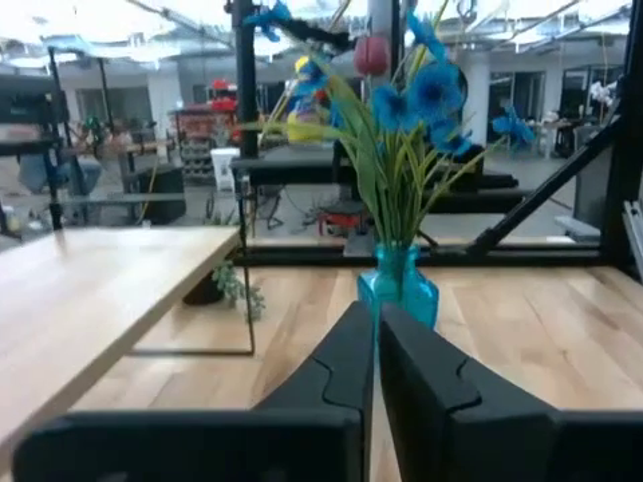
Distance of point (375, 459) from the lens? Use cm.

Close to 37.6 centimetres.

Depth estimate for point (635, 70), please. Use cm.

Estimated at 59.4 centimetres.

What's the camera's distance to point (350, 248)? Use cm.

It's roughly 88.0 centimetres from the lens.

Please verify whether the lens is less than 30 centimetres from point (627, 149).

nope

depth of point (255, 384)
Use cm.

The depth is 50.7 centimetres.

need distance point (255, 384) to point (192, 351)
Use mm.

They're about 127 millimetres apart.

